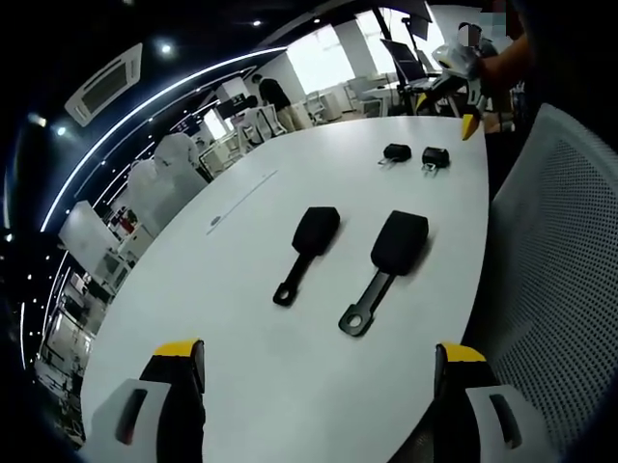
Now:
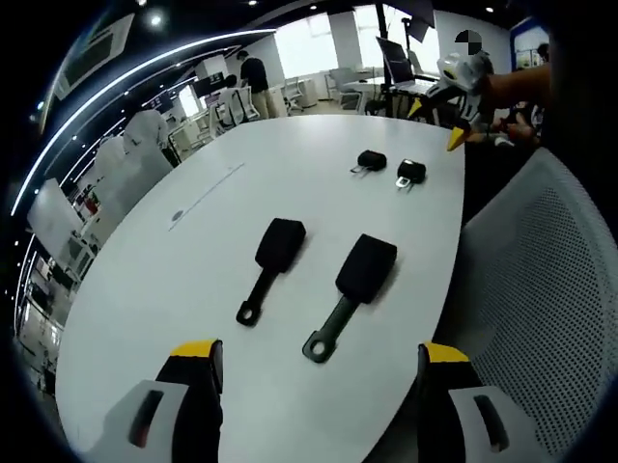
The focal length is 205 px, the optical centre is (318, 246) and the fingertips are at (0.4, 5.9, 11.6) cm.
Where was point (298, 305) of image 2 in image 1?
[335, 282]
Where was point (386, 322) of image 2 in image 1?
[424, 293]
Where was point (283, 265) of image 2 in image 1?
[319, 249]
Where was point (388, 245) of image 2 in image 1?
[419, 217]
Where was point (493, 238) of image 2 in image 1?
[521, 215]
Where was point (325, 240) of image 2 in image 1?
[358, 222]
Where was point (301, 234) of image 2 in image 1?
[336, 219]
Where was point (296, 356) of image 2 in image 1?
[333, 331]
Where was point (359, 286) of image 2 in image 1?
[394, 257]
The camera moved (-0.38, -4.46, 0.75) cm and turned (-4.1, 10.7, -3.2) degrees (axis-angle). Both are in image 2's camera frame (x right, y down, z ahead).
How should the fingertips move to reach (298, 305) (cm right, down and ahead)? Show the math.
Same point in image 1: (335, 282)
Lens distortion: small
Corrected for the turn = (335, 282) rotated by (4.1, -10.7, 3.2) degrees = (295, 267)
Disparity in y = 267 - 305 = -38 px
Pixels from centre = 267 - 246 = 21 px
Depth = (focal length * move down - pixels from centre * move ahead) / disparity = (205 * (-4.46) - 21 * 0.75) / (-38) = (-914.3 - 15.75) / (-38) = -930.05 / (-38) = 24.5 cm
Right of the camera ~ -2.5 cm
Down from the camera ~ 7.3 cm
From the fingertips = (right, down, depth) - fingertips = (-2.5, 7.3, 24.5) - (0.4, 5.9, 11.6) = (-2.9, 1.4, 12.9) cm
Between the fingers? no
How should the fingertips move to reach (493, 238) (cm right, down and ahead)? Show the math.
Same point in image 1: (521, 215)
Lens distortion: too large to triangulate
Depth by eye ~ 18.3 cm
Right of the camera ~ 21.4 cm
Down from the camera ~ -0.9 cm
From the fingertips = (right, down, depth) - fingertips = (21.4, -0.9, 18.3) - (0.4, 5.9, 11.6) = (21.0, -6.8, 6.7) cm
Between the fingers? no
